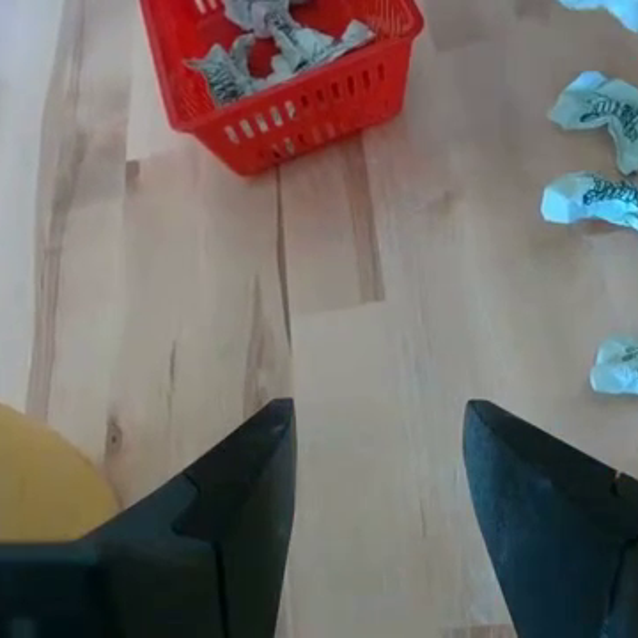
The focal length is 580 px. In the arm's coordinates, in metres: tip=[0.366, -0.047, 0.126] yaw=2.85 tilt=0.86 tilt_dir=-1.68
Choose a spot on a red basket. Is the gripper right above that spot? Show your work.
Red basket: at (337, 98)
Going straight down, the gripper lands at: (422, 525)
Error right in the image ≈ -0.020 m
Error up in the image ≈ 0.172 m
Image right, in the arm's axes = (cos(yaw), sin(yaw)) = (cos(2.85), sin(2.85)) = (-0.958, 0.287)
Image up, in the arm's axes = (-sin(yaw), cos(yaw)) = (-0.287, -0.958)
Move = error right × image right + error up × image up = -0.020 × (-0.958, 0.287) + 0.172 × (-0.287, -0.958) = (-0.030, -0.171) m
Goal = tip + move = (0.366, -0.047) + (-0.030, -0.171) = (0.336, -0.218) m
Distance to move = √((-0.030)² + (-0.171)²) = 0.174 m
Lined up (within 0.02 m)? 0.174 ≥ 0.02, so no
